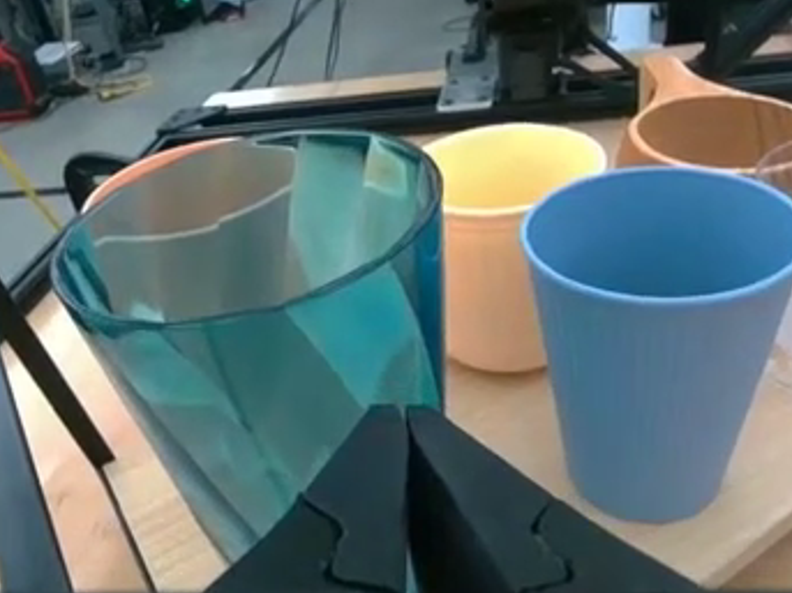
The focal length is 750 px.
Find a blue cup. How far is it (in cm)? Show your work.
Location: (666, 248)
Endpoints: (574, 481), (691, 170)
Apparent size = √((691 - 574)² + (481 - 170)²) = 332 px
True size ≈ 11.6 cm
Distance = focal length × true size / apparent size = 750 × 11.6 / 332 = 26.2 cm
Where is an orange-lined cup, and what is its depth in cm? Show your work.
Location: (506, 164)
Endpoints: (513, 126), (538, 367)
Apparent size = √((538 - 513)² + (367 - 126)²) = 242 px
True size ≈ 11.2 cm
Distance = focal length × true size / apparent size = 750 × 11.2 / 242 = 34.7 cm
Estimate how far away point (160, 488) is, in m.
0.329
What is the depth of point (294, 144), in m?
0.204
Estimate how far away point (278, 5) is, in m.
4.950
